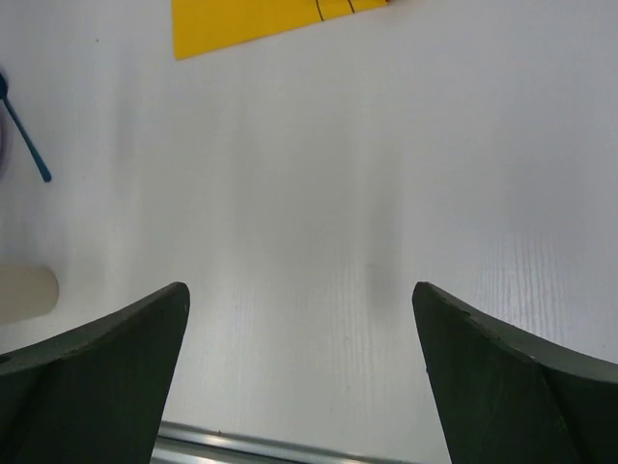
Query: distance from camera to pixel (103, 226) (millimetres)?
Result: Pixel (103, 226) sits about 452 mm away.
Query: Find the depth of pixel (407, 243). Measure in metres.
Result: About 0.346 m.
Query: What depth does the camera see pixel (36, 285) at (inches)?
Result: About 17.2 in.
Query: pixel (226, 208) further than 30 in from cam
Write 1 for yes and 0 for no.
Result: 0
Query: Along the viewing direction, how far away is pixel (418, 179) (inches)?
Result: Looks like 13.7 in.
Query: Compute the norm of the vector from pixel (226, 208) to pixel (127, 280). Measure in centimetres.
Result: About 15.0 cm.
